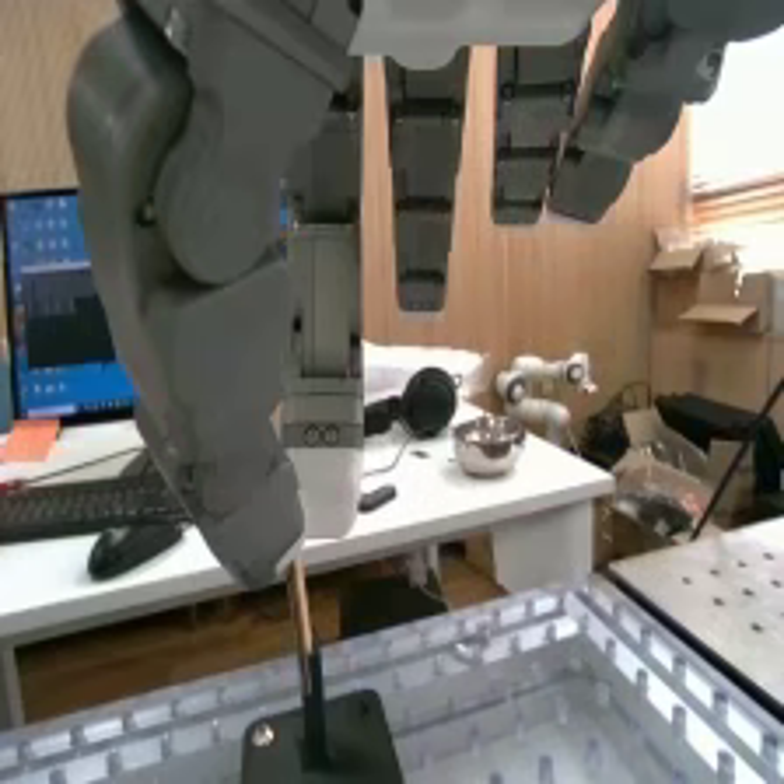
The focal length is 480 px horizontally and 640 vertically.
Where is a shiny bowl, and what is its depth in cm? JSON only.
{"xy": [484, 446], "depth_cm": 72.3}
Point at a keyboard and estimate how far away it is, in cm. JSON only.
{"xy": [124, 502], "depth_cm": 71.2}
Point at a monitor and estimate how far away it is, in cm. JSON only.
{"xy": [64, 362], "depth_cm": 85.0}
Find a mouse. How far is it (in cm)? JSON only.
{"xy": [117, 551], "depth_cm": 55.0}
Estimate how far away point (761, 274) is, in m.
2.423
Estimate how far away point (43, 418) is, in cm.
84.4
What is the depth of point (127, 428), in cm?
120.5
